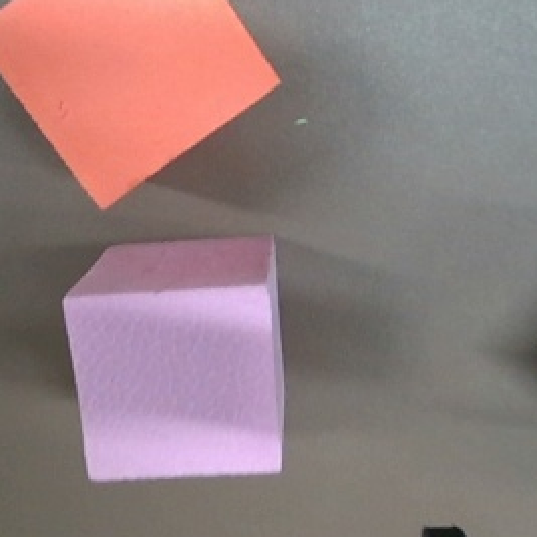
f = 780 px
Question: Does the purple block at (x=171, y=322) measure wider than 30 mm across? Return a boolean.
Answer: true

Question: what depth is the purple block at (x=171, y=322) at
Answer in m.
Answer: 0.221 m

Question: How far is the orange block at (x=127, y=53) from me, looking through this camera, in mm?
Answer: 206 mm

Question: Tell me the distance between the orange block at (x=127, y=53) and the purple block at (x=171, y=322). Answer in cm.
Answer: 7.5 cm

